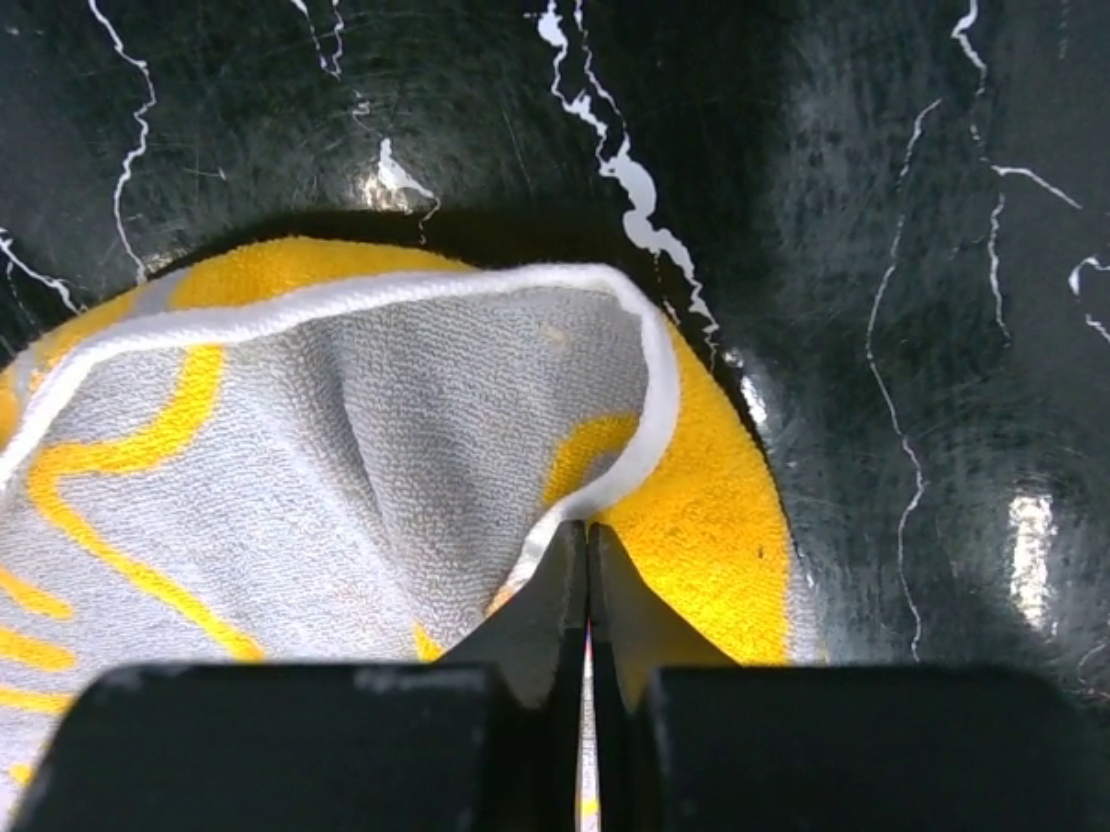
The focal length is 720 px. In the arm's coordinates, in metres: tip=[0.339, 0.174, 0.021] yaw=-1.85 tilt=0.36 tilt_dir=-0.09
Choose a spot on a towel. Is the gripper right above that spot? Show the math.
Towel: pixel (300, 450)
Where the gripper would land: (591, 508)
Gap right in the picture ≈ -0.057 m
Gap up in the picture ≈ 0.019 m
Picture right, in the arm's axes = (cos(yaw), sin(yaw)) = (cos(-1.85), sin(-1.85)) = (-0.276, -0.961)
Picture up, in the arm's axes = (-sin(yaw), cos(yaw)) = (0.961, -0.276)
Move = gap right × picture right + gap up × picture up = -0.057 × (-0.276, -0.961) + 0.019 × (0.961, -0.276) = (0.034, 0.050) m
New position = tip + move = (0.339, 0.174) + (0.034, 0.050) = (0.373, 0.224) m
Distance to move = √(0.034² + 0.050²) = 0.060 m
Lined up (within 0.02 m)? 0.060 ≥ 0.02, so no
